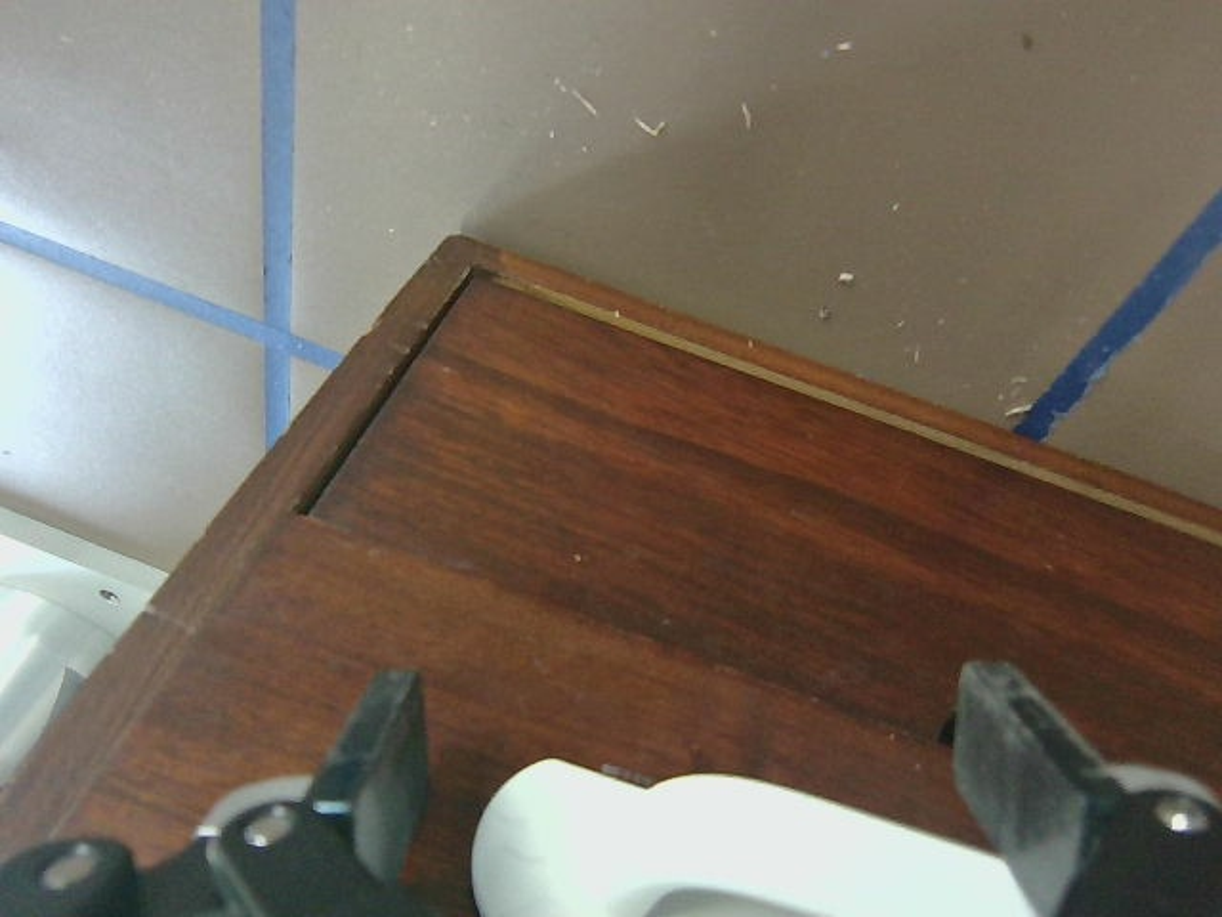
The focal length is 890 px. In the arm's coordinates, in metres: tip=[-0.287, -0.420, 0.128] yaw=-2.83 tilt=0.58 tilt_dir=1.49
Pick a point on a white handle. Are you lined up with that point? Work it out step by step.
White handle: pixel (724, 841)
Spot straight below the gripper: (785, 290)
Offset right in the picture ≈ 0.010 m, ignoring height (the point only appears left of the landing spot because of the viewpoint)
Offset up in the picture ≈ -0.035 m
Picture right, in the arm's axes = (cos(yaw), sin(yaw)) = (cos(-2.83), sin(-2.83)) = (-0.952, -0.307)
Picture up, in the arm's axes = (-sin(yaw), cos(yaw)) = (0.307, -0.952)
Move = offset right * picture right + offset up * picture up = 0.010 * (-0.952, -0.307) + (-0.035) * (0.307, -0.952) = (-0.020, 0.030) m
Goal = tip + move = (-0.287, -0.420) + (-0.020, 0.030) = (-0.307, -0.390) m
Distance to move = sqrt((-0.020)^2 + 0.030^2) = 0.036 m
Lined up (within 0.02 m)? 0.036 >= 0.02, so no
